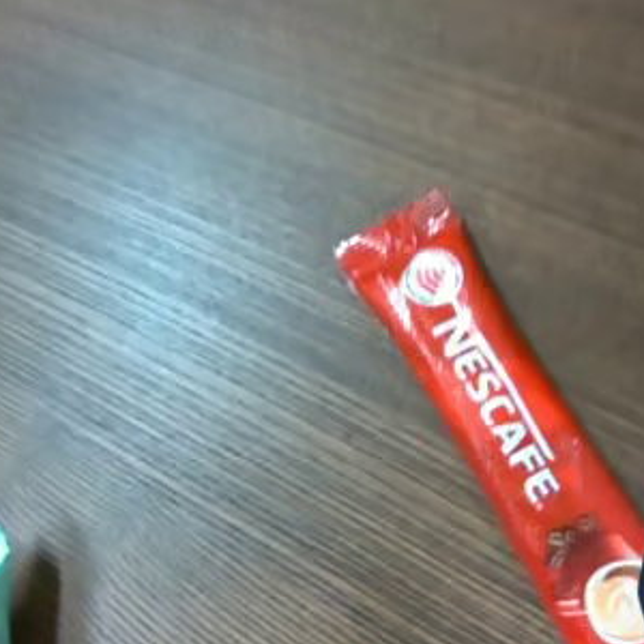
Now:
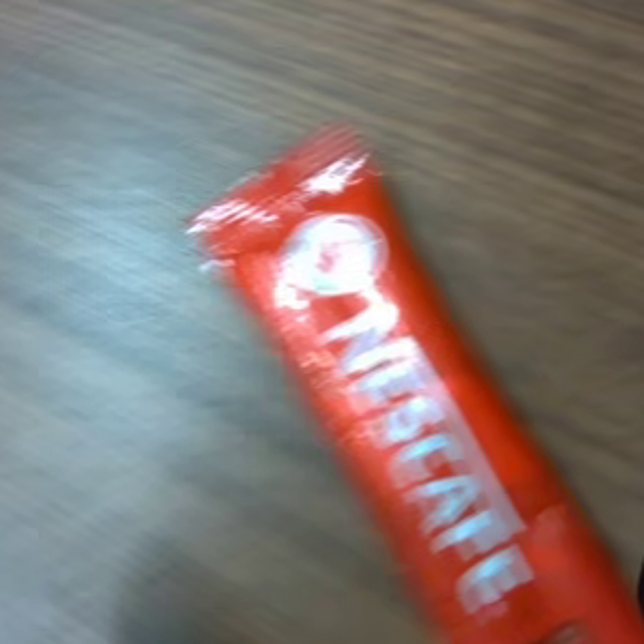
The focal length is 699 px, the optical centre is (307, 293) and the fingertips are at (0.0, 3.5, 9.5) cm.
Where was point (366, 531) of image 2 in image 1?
[452, 461]
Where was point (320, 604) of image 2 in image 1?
[424, 509]
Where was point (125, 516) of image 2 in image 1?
[286, 451]
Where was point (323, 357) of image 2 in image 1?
[426, 347]
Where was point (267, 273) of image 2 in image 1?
[387, 290]
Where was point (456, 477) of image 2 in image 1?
[512, 423]
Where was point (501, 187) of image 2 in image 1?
[546, 233]
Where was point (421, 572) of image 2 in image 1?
[490, 484]
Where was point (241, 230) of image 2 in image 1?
[369, 260]
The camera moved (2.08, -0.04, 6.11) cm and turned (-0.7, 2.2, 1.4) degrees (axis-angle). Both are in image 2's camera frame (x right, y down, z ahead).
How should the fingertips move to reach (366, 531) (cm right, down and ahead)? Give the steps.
In image 1: (452, 461)
Lens distortion: small
Without the rotation = (452, 461) rotated by (0.7, -2.2, -1.4) degrees = (428, 448)
Parallax in y = 448 - 531 = -83 px
Pixels from centre = 448 - 293 = 155 px
Depth = (focal length * move down - pixels from centre * move ahead) / parallax = (699 * (-0.04) - 155 * 6.11) / (-83) = (-27.96 - 947.05) / (-83) = -975.01 / (-83) = 11.7 cm
Right of the camera = (x - centre x) * depth / focal length = (366 - 307) * 11.7 / 699 = 1.0 cm
Down from the camera = (y - centre y) * depth / focal length = (531 - 293) * 11.7 / 699 = 4.0 cm
Offset = (right, down, depth) - fingertips = (1.0, 4.0, 11.7) - (0.0, 3.5, 9.5) = (1.0, 0.5, 2.2) cm
Between the fingers? no
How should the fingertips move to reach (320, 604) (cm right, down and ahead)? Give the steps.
In image 1: (424, 509)
Lens distortion: small
Without the rotation = (424, 509) rotated by (0.7, -2.2, -1.4) degrees = (401, 496)
Parallax in y = 496 - 604 = -108 px
Pixels from centre = 496 - 293 = 203 px
Depth = (focal length * move down - pixels from centre * move ahead) / parallax = (699 * (-0.04) - 203 * 6.11) / (-108) = (-27.96 - 1240.33) / (-108) = -1268.29 / (-108) = 11.7 cm
Right of the camera = (x - centre x) * depth / focal length = (320 - 307) * 11.7 / 699 = 0.2 cm
Down from the camera = (y - centre y) * depth / focal length = (604 - 293) * 11.7 / 699 = 5.2 cm
Offset = (right, down, depth) - fingertips = (0.2, 5.2, 11.7) - (0.0, 3.5, 9.5) = (0.2, 1.7, 2.2) cm
Between the fingers? no
